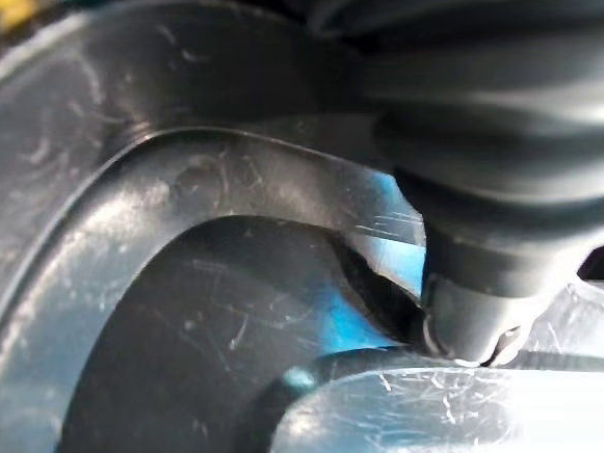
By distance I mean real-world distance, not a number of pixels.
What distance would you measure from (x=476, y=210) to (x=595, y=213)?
21mm

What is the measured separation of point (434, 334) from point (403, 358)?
24 mm

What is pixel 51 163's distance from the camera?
90 mm

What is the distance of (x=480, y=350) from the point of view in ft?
0.31

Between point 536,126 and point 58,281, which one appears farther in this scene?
point 58,281

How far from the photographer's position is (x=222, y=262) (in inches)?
4.61

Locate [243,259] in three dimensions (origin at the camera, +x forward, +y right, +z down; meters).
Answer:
(0.118, -0.022, 0.013)

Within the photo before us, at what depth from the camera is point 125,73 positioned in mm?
74

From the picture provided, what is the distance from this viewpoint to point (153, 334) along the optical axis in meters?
0.11

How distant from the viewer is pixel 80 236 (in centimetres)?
10.7

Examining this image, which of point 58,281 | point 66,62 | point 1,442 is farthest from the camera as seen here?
point 58,281

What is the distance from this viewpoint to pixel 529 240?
0.196 feet

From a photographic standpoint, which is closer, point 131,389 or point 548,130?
point 548,130

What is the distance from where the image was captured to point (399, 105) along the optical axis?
2.70 inches

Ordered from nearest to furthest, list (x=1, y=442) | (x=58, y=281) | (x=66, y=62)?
(x=66, y=62) → (x=1, y=442) → (x=58, y=281)

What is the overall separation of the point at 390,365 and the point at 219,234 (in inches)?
3.21

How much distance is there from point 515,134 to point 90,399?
13.9 centimetres

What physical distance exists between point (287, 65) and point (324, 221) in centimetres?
6.2

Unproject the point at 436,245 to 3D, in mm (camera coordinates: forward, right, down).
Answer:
(78, 34, 5)

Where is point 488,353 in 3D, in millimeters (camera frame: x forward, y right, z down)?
(98, 60, 41)

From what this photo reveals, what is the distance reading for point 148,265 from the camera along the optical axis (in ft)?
0.34

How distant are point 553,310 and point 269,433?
0.420 feet

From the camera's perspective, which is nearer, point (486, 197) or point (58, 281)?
point (486, 197)
